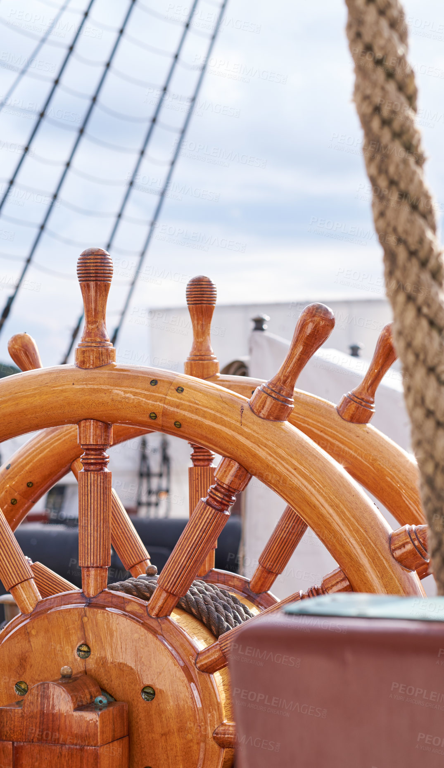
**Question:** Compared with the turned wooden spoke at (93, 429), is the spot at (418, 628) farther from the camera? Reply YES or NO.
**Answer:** NO

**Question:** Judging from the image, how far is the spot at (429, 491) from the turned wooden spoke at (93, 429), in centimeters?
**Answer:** 84.9 cm

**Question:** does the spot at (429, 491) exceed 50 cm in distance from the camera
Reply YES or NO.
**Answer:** YES

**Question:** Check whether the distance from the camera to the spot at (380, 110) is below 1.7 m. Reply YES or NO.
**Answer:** YES

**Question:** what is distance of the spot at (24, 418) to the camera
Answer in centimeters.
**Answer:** Looks like 185.1 cm.

